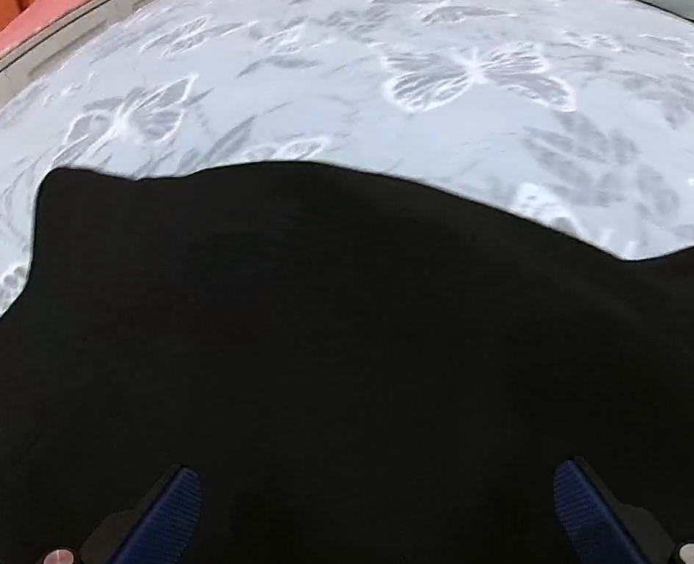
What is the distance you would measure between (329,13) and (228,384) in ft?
1.416

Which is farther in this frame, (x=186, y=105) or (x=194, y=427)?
(x=186, y=105)

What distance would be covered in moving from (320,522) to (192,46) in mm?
464

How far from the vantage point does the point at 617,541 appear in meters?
0.065

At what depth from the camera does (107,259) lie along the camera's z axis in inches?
7.03

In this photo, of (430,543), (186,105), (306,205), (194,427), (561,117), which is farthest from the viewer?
(186,105)

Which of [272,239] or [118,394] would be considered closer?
[118,394]

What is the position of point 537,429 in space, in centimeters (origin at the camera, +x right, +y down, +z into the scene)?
(5.7, 4.3, 12.2)

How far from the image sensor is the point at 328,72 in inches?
12.73

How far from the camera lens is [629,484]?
107mm

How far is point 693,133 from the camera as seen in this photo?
0.255 meters

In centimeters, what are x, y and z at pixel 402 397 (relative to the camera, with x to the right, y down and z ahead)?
(1.7, 3.5, 13.4)

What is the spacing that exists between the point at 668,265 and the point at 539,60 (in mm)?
248

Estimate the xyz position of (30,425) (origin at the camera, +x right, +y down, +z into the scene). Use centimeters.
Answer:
(-12.5, 5.1, 14.0)

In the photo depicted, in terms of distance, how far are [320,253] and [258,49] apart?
0.301 m

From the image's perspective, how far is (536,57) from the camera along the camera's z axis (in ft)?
1.082

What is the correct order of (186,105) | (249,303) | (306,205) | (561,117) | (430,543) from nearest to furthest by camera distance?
1. (430,543)
2. (249,303)
3. (306,205)
4. (561,117)
5. (186,105)

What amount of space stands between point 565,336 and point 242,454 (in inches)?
4.32

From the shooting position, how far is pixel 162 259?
17.4 cm

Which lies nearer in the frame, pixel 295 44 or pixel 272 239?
pixel 272 239

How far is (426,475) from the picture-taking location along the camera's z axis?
11.9 centimetres

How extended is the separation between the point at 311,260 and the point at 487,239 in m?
0.065

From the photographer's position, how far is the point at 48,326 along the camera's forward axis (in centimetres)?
16.6
